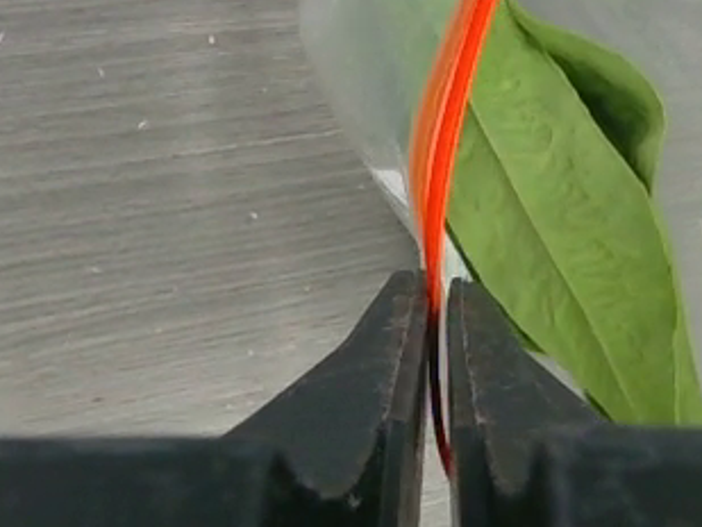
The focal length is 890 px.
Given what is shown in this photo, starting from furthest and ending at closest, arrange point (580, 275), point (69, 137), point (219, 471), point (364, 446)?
point (69, 137) → point (580, 275) → point (364, 446) → point (219, 471)

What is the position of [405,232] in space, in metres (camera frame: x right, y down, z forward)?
(0.023, -0.013, 0.368)

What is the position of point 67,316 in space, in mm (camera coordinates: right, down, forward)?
(-103, 19, 339)

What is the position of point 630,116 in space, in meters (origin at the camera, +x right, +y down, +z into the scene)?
(0.093, -0.048, 0.286)

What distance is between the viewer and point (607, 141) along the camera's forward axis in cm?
27.8

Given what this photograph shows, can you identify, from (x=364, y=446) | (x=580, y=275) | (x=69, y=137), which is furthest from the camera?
(x=69, y=137)

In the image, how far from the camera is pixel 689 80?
1.301ft

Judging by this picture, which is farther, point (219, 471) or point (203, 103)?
point (203, 103)

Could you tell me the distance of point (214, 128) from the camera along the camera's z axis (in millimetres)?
350

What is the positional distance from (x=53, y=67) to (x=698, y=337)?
0.29 metres

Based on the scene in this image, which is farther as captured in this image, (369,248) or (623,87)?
(369,248)

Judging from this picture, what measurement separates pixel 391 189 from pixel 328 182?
0.085 ft

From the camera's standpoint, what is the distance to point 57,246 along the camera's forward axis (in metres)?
0.34

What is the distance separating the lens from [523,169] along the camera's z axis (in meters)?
0.29

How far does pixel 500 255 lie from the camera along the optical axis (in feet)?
0.99

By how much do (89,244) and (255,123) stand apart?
0.251 ft

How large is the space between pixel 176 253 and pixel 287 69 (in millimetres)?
84

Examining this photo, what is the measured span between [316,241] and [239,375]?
0.195 ft

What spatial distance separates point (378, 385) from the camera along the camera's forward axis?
0.318 ft

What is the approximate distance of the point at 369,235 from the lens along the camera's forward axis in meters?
0.36

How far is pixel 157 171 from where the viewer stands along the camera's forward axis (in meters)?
0.35

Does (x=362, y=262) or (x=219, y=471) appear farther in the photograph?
(x=362, y=262)
